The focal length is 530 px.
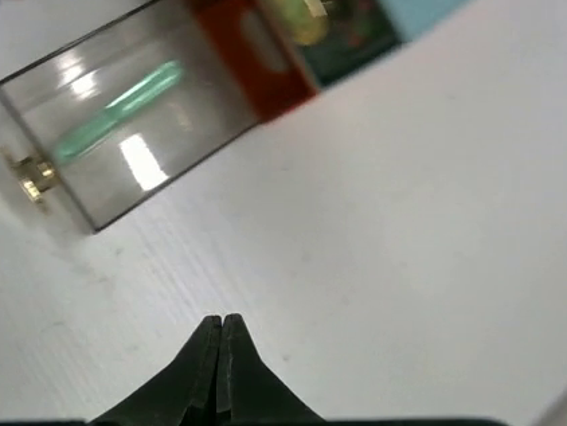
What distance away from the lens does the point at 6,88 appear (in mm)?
286

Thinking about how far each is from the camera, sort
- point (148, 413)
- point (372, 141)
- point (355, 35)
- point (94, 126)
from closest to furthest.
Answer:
1. point (148, 413)
2. point (355, 35)
3. point (94, 126)
4. point (372, 141)

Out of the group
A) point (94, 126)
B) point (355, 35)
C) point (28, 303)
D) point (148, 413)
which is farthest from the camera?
point (94, 126)

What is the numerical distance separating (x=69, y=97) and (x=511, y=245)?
0.35 m

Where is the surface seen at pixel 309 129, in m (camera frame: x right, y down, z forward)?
(0.017, -0.055, 0.366)

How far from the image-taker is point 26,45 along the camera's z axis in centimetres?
29.2

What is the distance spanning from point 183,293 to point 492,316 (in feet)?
0.82

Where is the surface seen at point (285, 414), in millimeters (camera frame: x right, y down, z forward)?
(0, 31, 79)

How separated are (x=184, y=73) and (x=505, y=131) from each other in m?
0.26

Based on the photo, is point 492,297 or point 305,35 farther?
point 492,297

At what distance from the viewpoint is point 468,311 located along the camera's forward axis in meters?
0.41

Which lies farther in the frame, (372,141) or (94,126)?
(372,141)

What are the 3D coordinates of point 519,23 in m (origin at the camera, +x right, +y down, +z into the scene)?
(0.189, -0.152, 0.456)

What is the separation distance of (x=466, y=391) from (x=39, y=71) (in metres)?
0.37

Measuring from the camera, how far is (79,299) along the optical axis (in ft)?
0.96

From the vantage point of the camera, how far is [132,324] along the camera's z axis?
0.999ft

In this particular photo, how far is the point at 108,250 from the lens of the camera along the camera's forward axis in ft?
0.99

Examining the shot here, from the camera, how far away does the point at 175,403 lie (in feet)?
0.27

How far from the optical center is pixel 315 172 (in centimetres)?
36.6

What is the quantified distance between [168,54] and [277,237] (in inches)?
5.20

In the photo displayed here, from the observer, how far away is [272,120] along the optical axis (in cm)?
34.3

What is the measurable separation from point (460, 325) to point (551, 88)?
217 millimetres

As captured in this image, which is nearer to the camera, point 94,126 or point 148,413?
point 148,413
